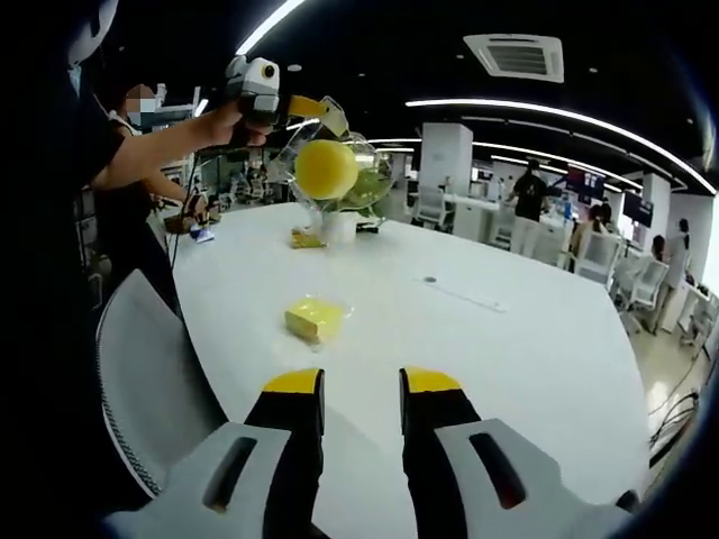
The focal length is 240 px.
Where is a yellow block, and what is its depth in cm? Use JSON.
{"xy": [315, 320], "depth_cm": 40.3}
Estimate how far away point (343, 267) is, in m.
0.729
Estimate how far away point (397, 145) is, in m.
5.324
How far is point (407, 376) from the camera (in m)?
0.095
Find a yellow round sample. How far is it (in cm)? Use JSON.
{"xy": [327, 168], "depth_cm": 24.6}
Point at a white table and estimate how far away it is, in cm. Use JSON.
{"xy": [506, 348], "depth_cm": 38.5}
